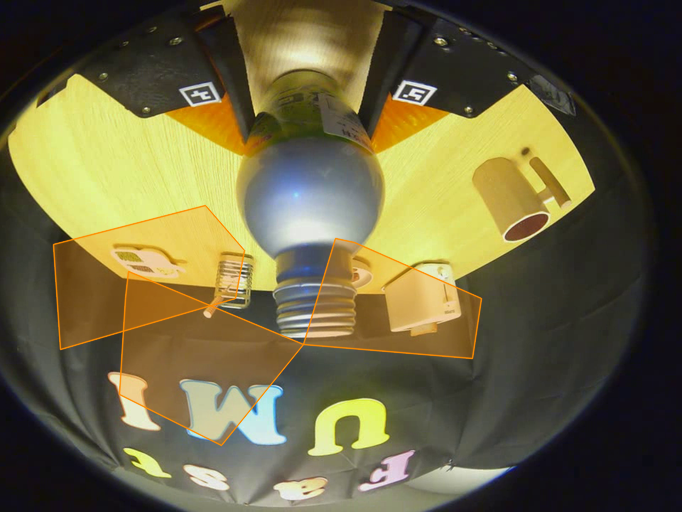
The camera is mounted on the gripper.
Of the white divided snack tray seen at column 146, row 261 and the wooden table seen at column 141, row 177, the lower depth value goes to the wooden table.
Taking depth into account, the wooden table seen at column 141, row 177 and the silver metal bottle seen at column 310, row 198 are 27.1 centimetres apart.
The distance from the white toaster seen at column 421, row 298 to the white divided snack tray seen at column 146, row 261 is 64.4 centimetres.
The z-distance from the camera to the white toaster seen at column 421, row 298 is 55.8 centimetres.
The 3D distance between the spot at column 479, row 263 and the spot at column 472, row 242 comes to 22.7 centimetres.
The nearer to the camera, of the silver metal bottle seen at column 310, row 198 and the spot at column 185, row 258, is the silver metal bottle seen at column 310, row 198.
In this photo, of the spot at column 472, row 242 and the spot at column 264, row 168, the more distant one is the spot at column 472, row 242.
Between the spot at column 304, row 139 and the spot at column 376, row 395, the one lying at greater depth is the spot at column 376, row 395.
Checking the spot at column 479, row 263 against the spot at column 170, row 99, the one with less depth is the spot at column 170, row 99.
